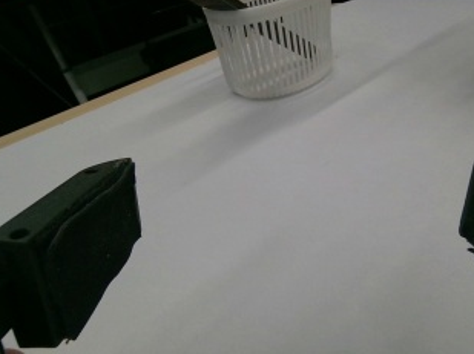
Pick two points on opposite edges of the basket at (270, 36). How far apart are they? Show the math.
True size ≈ 12.3 cm
Edges: (216, 43), (331, 40)
Apparent size = √((331 − 216)² + (43 − 40)²) = 115 px
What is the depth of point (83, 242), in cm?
6.8
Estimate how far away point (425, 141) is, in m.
0.262
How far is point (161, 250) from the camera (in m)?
0.214
